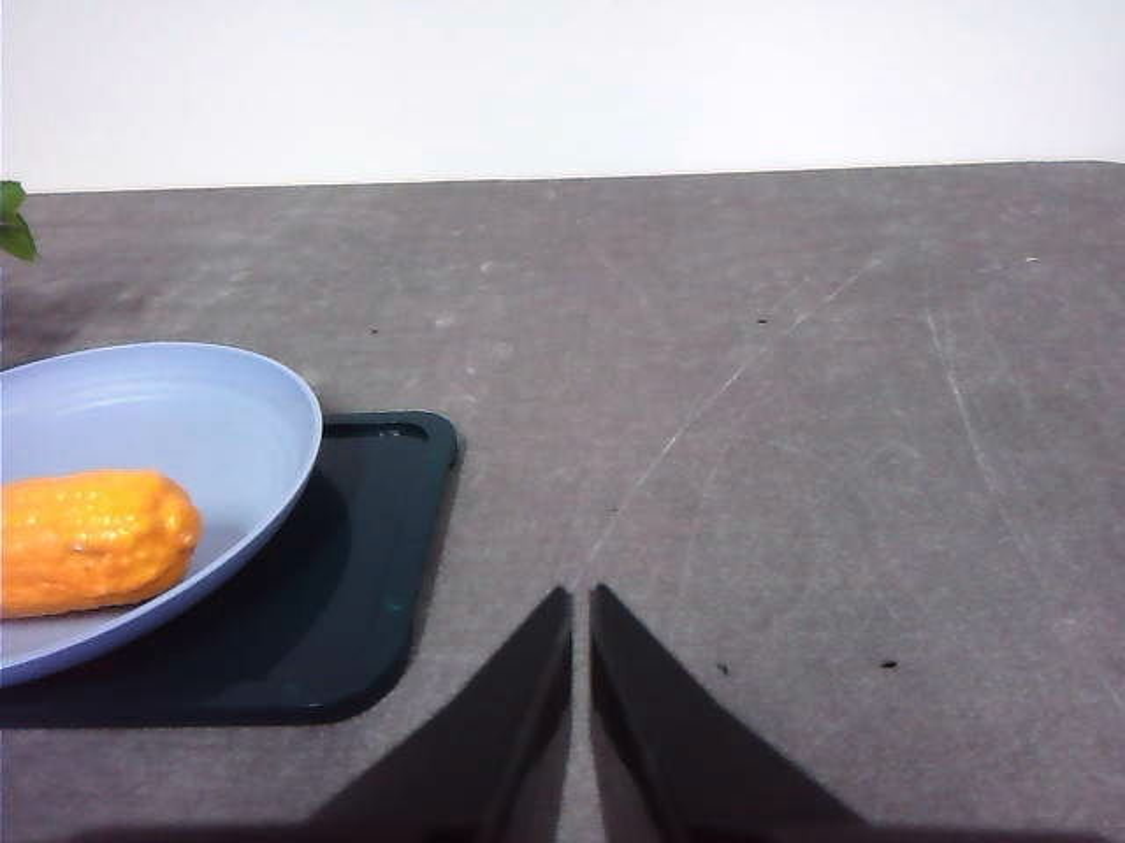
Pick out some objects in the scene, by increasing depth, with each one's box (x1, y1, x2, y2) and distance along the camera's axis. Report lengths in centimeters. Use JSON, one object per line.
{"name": "orange toy corn", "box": [0, 471, 202, 618], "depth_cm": 24.9}
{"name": "black tray", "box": [0, 411, 457, 727], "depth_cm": 27.0}
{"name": "light blue plate", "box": [0, 342, 322, 687], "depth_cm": 35.9}
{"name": "green leaf plant", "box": [0, 181, 37, 262], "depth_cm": 44.2}

